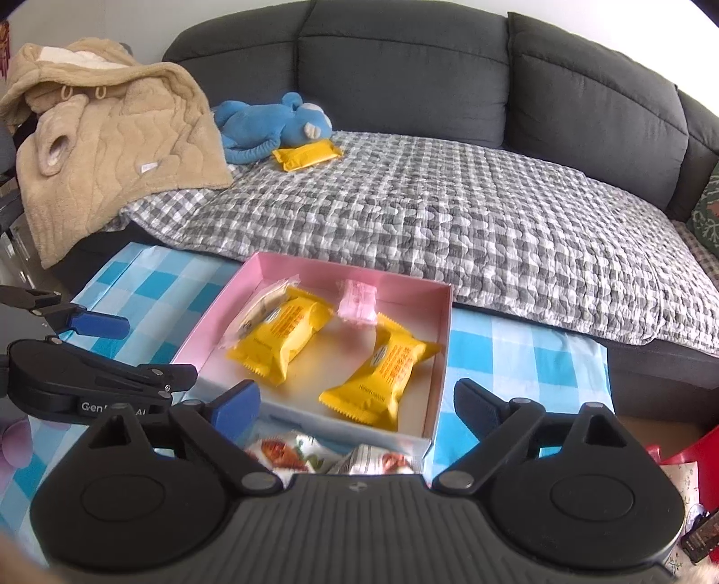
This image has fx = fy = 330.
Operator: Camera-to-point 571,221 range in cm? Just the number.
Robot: 45.5
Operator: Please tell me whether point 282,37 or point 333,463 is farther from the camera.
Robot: point 282,37
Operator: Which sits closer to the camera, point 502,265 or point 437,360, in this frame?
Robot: point 437,360
